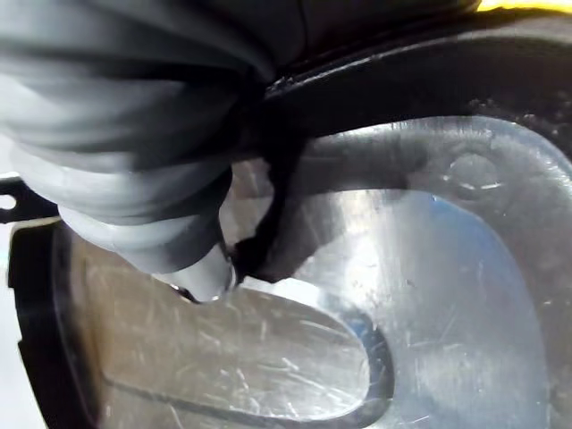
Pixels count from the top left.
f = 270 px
Which has the larger distance to the camera, point (412, 130) or point (424, 352)? Reply in plain English.

Looks like point (412, 130).

Estimate the real-world distance between point (357, 150) and point (391, 406). Use millimetres. Reply in plain English.

About 87 mm, straight-line.

distance from camera to point (492, 148) (millimetres)? Reply in plain English.

The depth is 91 mm.

Which one is more in the foreground, point (427, 48) or point (357, 150)? Reply in plain English.

Point (427, 48).

What is the depth value of point (391, 406) (millimetres)? Reply in plain English.

Point (391, 406) sits about 83 mm away.

Camera distance of point (76, 222) (millimetres)? Reply in plain English.

Somewhere near 69 mm.

how far between point (76, 222) and point (427, 48)
Use millimetres. Reply in plain English.

I'd say 108 mm.

